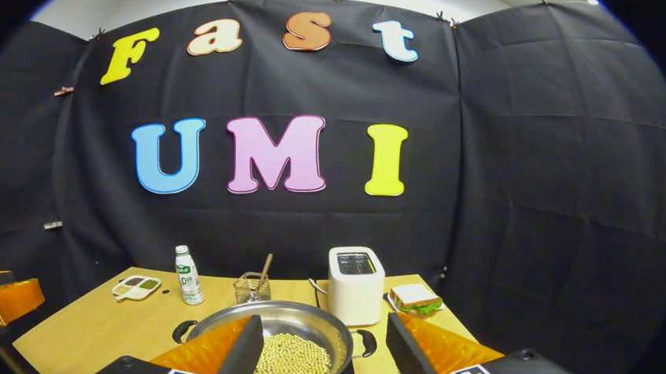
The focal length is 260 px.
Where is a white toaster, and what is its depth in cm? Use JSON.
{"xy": [355, 284], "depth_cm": 53.7}
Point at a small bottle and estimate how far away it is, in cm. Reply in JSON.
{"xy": [187, 275], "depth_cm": 62.4}
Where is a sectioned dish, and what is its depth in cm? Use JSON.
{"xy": [136, 286], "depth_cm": 66.0}
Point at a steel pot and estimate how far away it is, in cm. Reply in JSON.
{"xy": [300, 327], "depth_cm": 46.8}
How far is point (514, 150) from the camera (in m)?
0.762
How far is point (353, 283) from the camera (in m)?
0.537
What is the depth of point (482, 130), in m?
0.895
